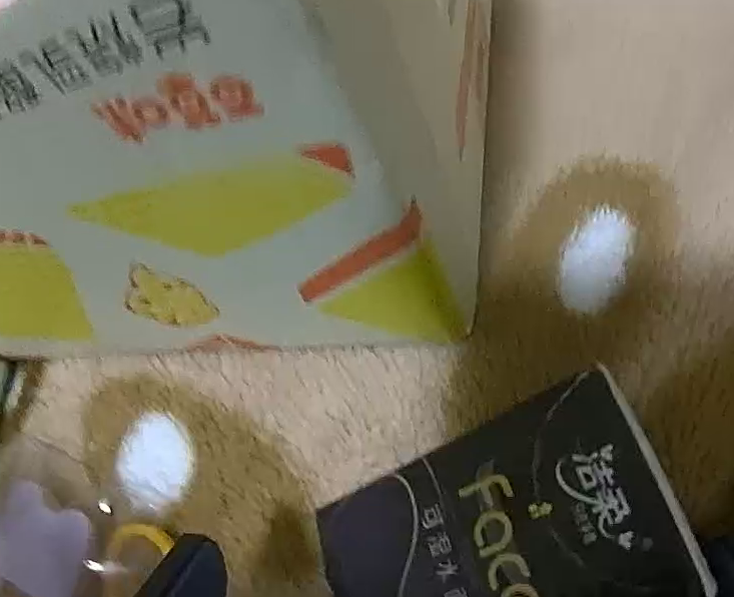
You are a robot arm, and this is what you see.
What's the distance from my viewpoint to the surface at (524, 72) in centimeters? 17.7
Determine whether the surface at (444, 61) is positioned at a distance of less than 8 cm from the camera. No.
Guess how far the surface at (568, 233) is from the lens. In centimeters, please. 14.5
